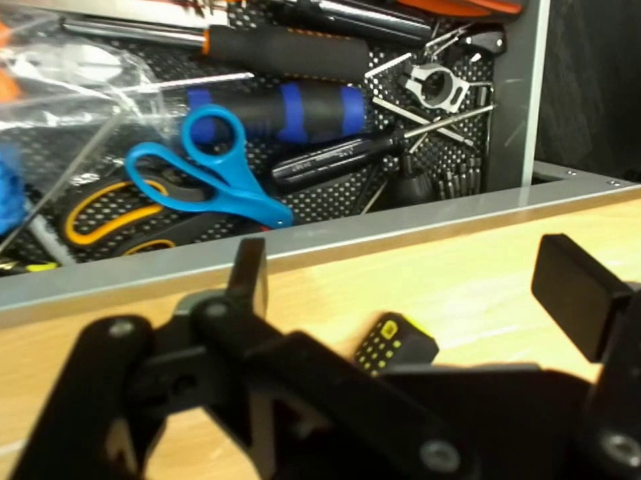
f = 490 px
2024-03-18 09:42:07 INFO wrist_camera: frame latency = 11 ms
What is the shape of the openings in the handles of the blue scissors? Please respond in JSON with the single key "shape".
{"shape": "oval"}
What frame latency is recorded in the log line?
The recorded frame latency is 11 ms.
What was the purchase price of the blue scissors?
Cannot be determined from the photo.
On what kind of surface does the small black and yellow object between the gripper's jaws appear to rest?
A light, wood-coloured surface.
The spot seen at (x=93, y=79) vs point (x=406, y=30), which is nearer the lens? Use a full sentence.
In the depth comparison of the spot seen at (x=93, y=79) and point (x=406, y=30), the closer one is the spot seen at (x=93, y=79).
